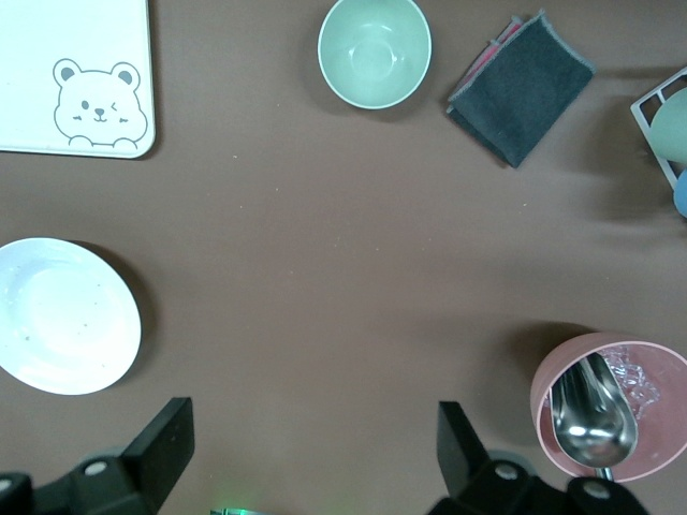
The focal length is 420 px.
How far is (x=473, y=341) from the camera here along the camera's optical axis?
58.1cm

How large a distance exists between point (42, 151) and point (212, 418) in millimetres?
431

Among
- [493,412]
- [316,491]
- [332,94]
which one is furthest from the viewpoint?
[316,491]

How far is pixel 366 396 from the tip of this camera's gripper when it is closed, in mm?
466

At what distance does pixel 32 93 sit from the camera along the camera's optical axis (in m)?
0.505

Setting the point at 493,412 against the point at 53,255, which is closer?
the point at 53,255

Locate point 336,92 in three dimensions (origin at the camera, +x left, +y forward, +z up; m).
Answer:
(0.011, 0.461, 0.185)

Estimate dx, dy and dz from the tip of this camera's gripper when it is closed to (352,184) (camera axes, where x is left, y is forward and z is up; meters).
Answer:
(-0.019, 0.365, 0.155)

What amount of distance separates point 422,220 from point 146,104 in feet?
1.220

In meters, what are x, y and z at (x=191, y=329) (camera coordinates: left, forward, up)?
(0.218, 0.585, -0.100)

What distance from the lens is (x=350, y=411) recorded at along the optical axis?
24.15 inches

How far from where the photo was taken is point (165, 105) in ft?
1.667

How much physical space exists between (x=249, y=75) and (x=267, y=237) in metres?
0.200

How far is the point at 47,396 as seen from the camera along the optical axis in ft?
2.030

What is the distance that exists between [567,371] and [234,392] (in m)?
0.460

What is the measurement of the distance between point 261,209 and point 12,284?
14.08 inches

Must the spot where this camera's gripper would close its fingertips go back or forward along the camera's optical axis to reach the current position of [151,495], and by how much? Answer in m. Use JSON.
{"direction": "back", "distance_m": 0.048}

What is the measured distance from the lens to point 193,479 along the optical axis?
0.650m

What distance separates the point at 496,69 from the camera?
472 millimetres

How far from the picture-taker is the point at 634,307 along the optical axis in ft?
1.846

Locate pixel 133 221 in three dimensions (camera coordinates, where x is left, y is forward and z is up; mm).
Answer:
(281, 547, 50)

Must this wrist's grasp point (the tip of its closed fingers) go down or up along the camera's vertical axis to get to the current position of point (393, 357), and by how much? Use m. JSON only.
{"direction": "down", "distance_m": 0.080}

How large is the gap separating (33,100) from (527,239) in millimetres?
647

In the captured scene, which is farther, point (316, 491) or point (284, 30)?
point (316, 491)

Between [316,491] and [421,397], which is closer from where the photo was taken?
[421,397]

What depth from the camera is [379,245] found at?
0.548m

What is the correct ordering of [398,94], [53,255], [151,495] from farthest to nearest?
[53,255] > [398,94] > [151,495]
